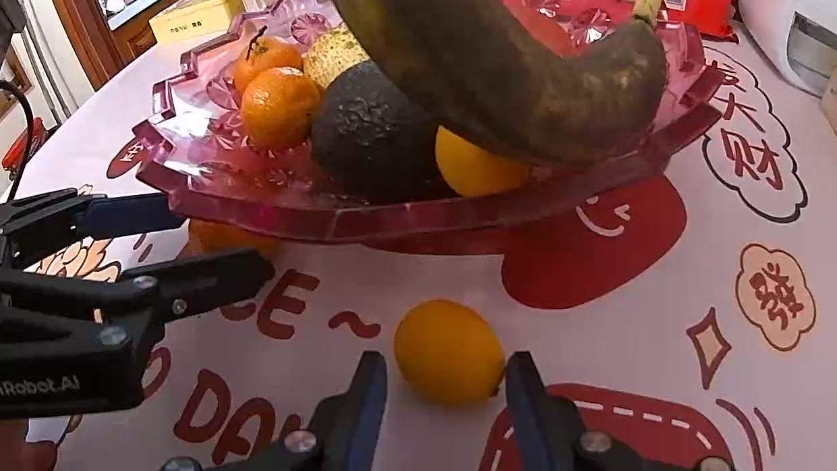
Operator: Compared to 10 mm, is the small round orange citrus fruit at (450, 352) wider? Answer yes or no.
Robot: Yes.
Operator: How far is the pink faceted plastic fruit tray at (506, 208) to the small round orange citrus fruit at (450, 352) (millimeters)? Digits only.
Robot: 49
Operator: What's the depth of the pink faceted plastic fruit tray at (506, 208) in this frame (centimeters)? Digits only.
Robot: 8.9
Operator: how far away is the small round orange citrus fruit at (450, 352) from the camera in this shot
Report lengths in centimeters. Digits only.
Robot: 11.7
